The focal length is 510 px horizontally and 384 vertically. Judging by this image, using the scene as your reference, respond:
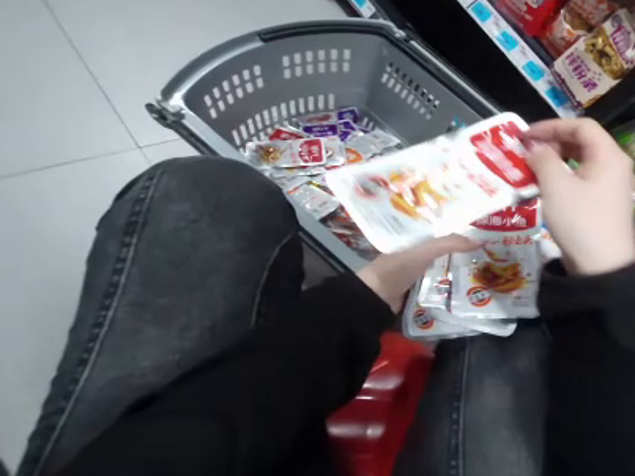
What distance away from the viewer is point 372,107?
931mm

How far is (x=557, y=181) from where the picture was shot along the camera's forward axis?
0.244 m

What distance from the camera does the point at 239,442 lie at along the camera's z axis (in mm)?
319

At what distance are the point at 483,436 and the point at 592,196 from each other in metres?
0.241

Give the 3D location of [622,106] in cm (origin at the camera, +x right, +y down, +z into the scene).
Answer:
(40.3, -23.7, 59.3)

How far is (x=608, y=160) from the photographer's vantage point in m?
0.236

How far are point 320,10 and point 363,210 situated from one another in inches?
47.42

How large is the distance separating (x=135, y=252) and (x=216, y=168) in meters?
0.097

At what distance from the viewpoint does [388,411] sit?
49.0 centimetres

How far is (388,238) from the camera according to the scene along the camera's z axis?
274 mm

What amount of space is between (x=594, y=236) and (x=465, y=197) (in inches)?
3.09

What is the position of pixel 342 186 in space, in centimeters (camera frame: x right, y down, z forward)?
(1.3, -3.7, 29.1)

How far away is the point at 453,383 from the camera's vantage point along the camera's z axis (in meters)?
0.394

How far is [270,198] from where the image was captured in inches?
17.33

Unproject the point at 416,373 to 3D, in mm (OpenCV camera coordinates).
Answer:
(89, 163, 487)

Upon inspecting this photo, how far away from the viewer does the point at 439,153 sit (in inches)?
11.36
